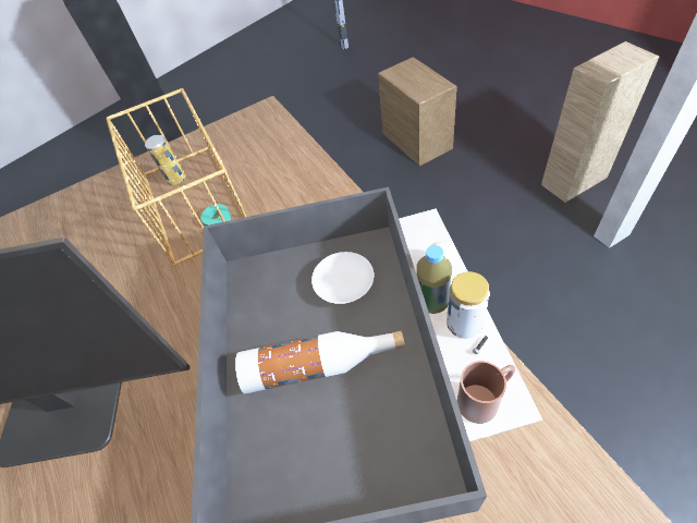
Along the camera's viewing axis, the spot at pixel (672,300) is 73.8 inches out.
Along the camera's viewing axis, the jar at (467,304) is 30.4 inches out.
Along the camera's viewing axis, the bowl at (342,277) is 38.7 inches out.
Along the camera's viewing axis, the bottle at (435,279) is 32.3 inches out.
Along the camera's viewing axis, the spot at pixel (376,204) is 39.0 inches out.
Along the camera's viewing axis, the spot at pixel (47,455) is 32.7 inches out.
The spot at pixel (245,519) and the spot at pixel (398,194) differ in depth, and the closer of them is the spot at pixel (245,519).
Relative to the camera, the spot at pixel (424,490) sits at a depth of 28.4 inches.
